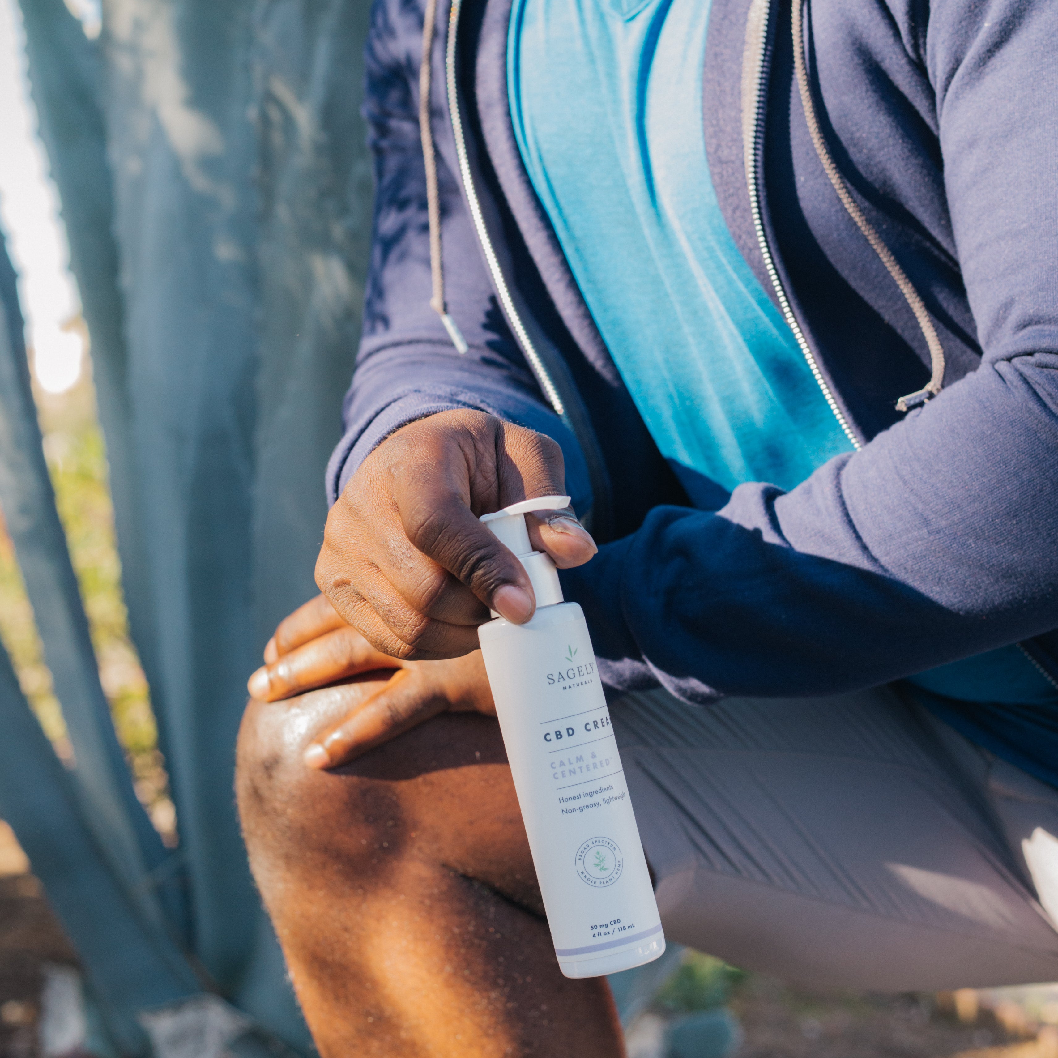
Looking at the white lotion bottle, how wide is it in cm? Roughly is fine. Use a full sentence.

The estimated width of the white lotion bottle is 4 cm.

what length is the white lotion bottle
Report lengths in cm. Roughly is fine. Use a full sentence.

The real-world length of the white lotion bottle comes to approximately 17 cm.

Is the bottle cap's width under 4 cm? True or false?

true

